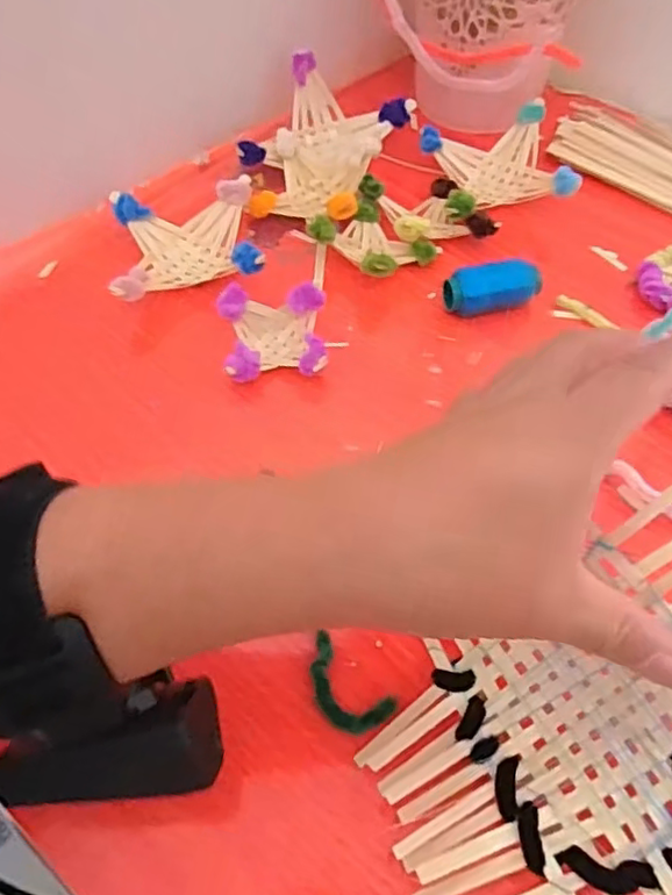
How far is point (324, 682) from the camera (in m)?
0.272
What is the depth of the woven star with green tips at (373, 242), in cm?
41.6
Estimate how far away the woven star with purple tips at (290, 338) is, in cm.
37.2
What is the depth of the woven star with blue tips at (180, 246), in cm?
40.6
